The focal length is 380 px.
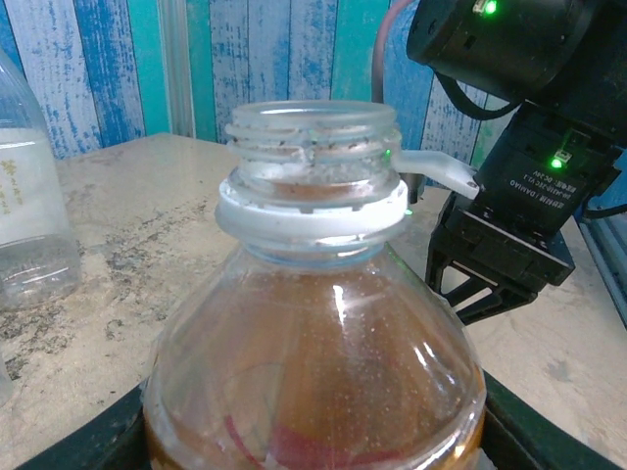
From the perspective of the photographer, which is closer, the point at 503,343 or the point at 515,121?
the point at 515,121

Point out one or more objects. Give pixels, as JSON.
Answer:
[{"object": "uncapped amber-liquid bottle", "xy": [313, 324]}]

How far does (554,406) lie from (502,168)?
15.2cm

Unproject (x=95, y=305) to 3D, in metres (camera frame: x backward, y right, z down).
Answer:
(-0.287, -0.166, 0.053)

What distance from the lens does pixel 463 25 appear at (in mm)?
158

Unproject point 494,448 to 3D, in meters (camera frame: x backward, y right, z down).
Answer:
(-0.062, 0.030, 0.035)

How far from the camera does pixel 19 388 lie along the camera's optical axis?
21.9 centimetres

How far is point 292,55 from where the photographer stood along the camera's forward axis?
64.5 cm

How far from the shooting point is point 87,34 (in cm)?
57.5

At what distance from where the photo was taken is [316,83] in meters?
0.648

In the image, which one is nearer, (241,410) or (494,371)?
(241,410)

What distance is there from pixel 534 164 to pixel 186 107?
0.699 meters

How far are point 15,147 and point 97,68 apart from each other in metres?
0.453

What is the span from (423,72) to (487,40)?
453mm

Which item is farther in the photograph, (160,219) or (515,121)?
(160,219)

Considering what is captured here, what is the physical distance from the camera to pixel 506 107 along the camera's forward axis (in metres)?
0.201

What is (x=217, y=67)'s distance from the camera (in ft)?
2.337

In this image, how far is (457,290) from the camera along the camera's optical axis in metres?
0.273
